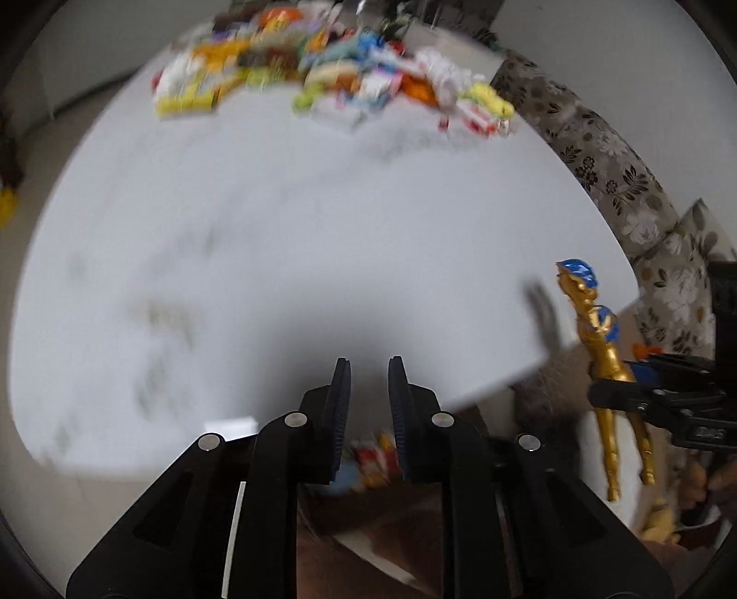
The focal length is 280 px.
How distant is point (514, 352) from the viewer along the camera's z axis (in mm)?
184

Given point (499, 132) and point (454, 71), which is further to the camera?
point (499, 132)

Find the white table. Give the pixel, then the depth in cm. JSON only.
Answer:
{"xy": [299, 231], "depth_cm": 18.1}

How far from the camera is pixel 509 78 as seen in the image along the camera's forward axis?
1215 mm

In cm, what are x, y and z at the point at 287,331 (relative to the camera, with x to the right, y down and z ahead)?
(-4.6, 1.8, 15.1)

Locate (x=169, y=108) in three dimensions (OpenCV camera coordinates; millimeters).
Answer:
(-230, -217, 205)

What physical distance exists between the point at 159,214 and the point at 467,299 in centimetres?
23.4

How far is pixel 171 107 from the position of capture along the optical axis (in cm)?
20.4

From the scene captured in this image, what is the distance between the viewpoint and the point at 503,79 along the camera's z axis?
1.254 m

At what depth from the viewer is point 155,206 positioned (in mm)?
160

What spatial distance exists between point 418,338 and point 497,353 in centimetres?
6.0

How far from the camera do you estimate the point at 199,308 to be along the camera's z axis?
0.142 m

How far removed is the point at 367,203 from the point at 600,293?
283mm

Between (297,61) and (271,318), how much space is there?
318mm

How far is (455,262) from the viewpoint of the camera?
8.03 inches

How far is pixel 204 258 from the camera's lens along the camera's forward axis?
0.155m

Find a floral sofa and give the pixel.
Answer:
(613,184)

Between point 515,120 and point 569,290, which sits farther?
point 515,120

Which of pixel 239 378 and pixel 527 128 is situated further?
pixel 527 128
